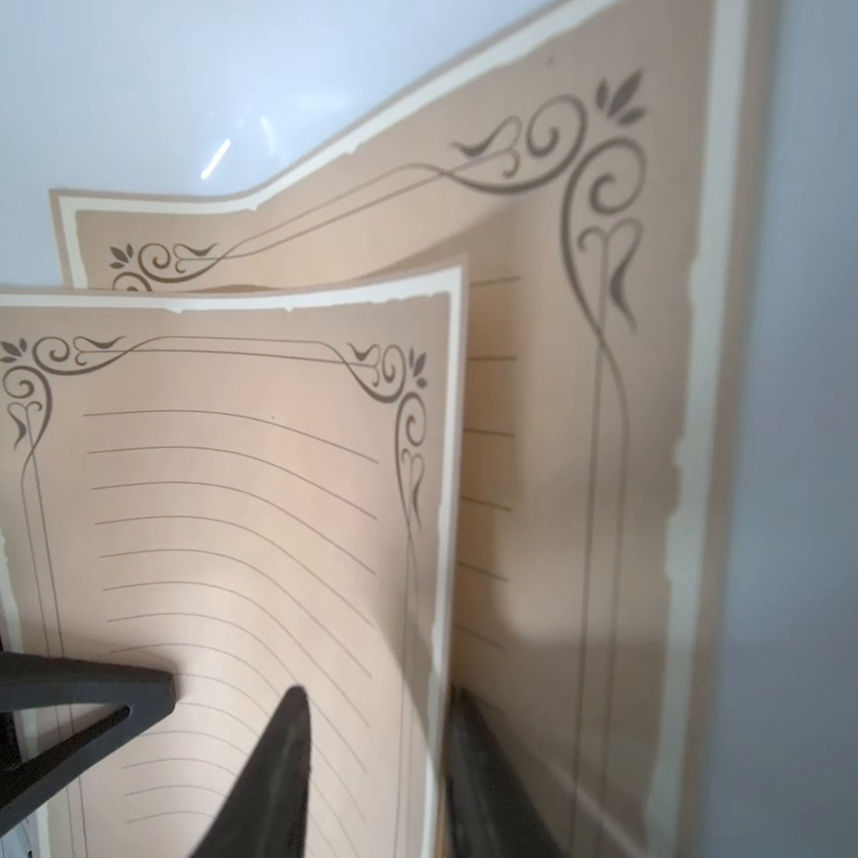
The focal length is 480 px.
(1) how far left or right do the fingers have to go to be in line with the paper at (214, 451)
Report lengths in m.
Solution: My estimate is 0.052m left.
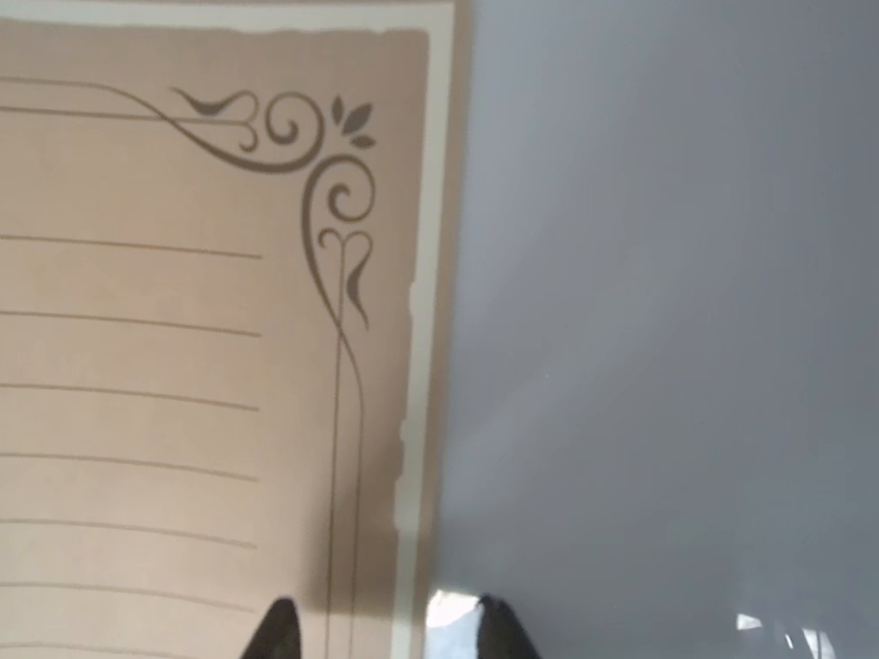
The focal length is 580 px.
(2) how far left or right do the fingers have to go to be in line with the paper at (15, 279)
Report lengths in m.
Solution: My estimate is 0.064m left.
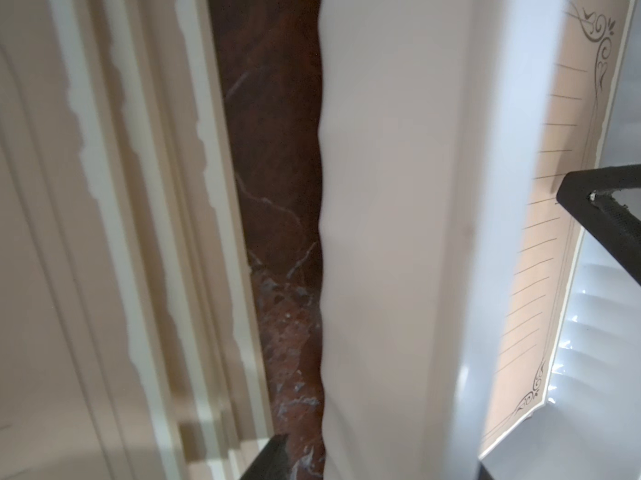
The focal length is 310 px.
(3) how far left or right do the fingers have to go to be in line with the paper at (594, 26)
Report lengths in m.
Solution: My estimate is 0.112m right.
